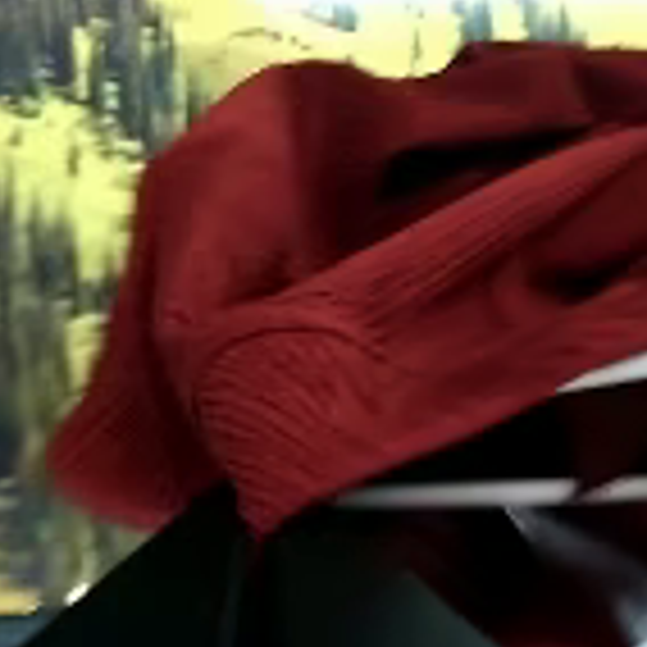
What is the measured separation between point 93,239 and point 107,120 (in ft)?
0.19

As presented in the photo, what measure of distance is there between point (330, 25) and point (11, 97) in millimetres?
156

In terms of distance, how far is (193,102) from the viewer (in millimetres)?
519

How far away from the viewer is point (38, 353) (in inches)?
19.89

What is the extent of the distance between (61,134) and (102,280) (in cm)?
7.1

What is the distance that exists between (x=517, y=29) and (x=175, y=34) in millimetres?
165

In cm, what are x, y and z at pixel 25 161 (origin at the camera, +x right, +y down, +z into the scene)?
(-14.0, -7.6, 50.5)

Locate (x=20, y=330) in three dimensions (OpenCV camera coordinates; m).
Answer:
(-0.142, 0.003, 0.504)

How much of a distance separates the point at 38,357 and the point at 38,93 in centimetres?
12.5

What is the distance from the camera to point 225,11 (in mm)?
524

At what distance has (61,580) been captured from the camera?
1.657ft

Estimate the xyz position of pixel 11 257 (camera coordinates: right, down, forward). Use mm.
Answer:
(-146, -31, 503)

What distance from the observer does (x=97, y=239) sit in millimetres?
508

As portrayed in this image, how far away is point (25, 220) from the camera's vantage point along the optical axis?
50.5 centimetres

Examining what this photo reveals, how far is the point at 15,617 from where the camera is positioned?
49.9cm

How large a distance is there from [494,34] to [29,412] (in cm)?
28.8

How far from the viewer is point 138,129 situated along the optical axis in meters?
0.51

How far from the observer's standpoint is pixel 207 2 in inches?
20.57
